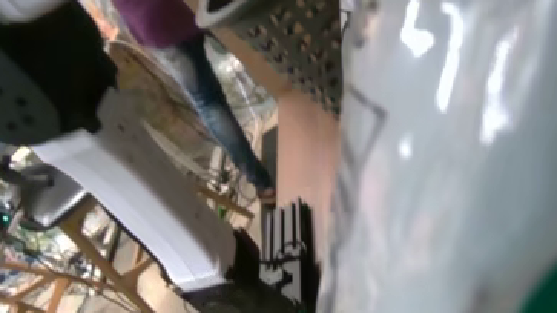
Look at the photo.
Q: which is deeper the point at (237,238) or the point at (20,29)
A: The point at (237,238)
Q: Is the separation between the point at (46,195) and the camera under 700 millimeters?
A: No
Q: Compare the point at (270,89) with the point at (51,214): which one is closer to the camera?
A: The point at (270,89)
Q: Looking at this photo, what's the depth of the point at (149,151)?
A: 402 millimeters
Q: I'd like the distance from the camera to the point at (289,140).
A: 878 millimeters
